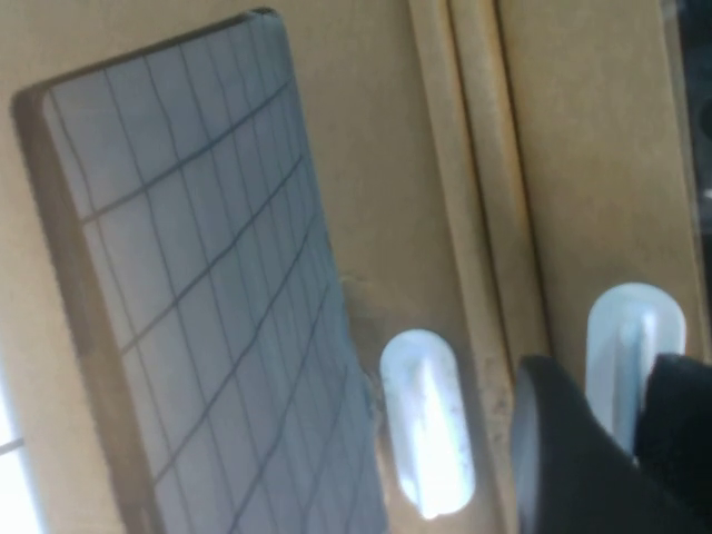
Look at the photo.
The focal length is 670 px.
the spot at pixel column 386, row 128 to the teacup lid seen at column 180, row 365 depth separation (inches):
No teacup lid in this image.
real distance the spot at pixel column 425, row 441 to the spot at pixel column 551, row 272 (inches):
1.7
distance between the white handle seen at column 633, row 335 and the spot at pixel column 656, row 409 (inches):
0.5
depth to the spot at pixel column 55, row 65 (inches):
6.7
